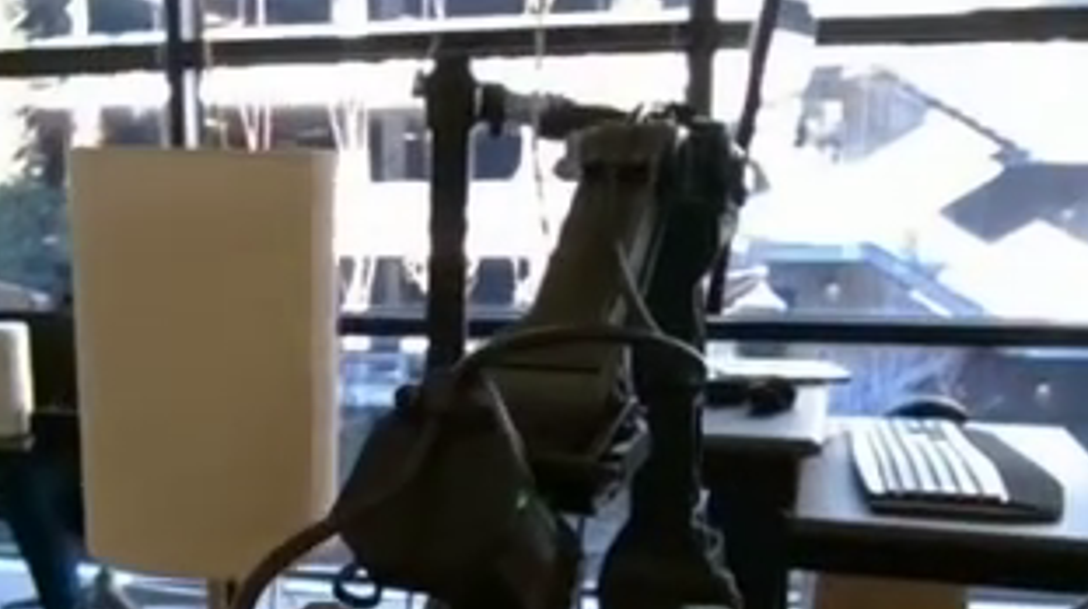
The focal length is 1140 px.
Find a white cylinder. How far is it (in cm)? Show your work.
Position in the image: (1, 393)
Endpoints: (1, 323), (1, 435)
Apparent size = 435 − 323 = 112 px
Actual size ≈ 21.7 cm
Distance = focal length × actual size / apparent size = 1140 × 21.7 / 112 = 220.9 cm
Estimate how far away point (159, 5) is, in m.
3.360
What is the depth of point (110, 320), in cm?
64.0
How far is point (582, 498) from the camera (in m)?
0.439
